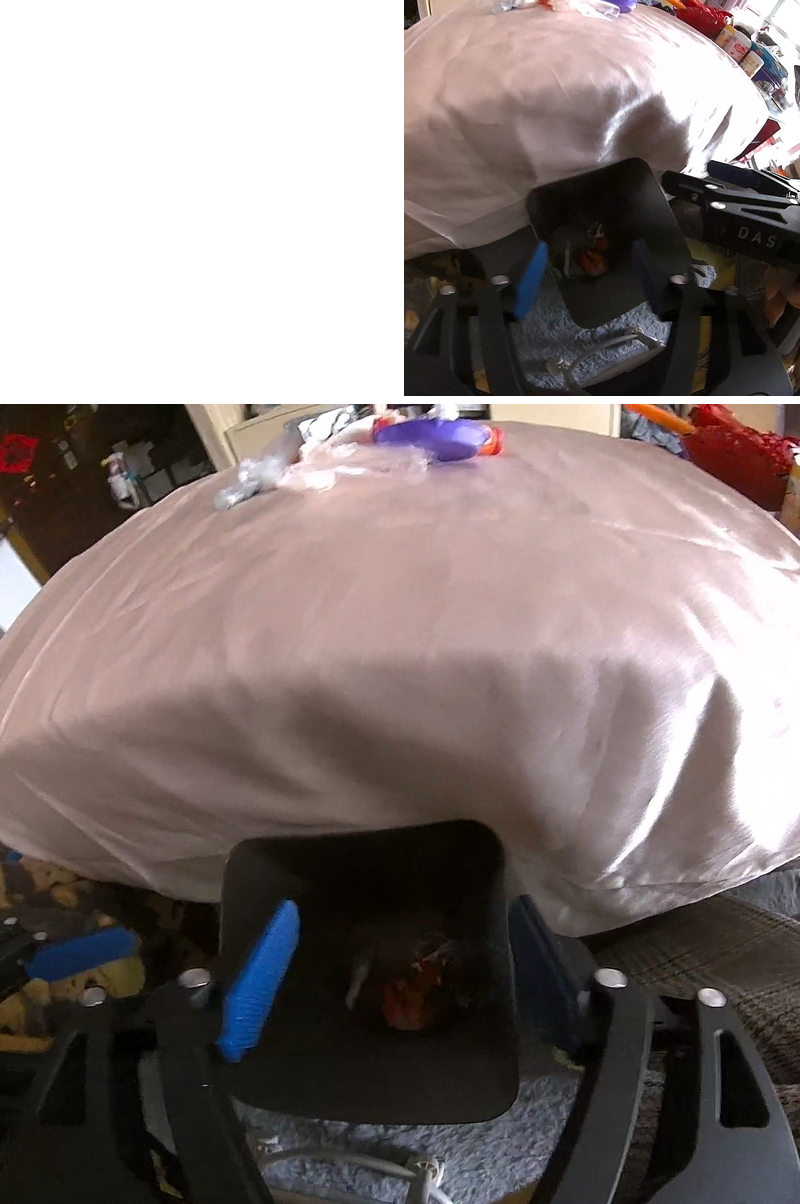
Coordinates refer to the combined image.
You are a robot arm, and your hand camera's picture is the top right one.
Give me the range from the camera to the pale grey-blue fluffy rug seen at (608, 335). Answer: Around 379 millimeters
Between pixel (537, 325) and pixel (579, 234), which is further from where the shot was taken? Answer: Pixel (537, 325)
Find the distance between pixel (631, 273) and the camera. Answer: Around 224 millimeters
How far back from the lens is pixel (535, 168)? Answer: Around 175 millimeters
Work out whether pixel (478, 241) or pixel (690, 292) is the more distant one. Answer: Pixel (478, 241)
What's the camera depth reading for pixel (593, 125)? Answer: Around 148 millimeters
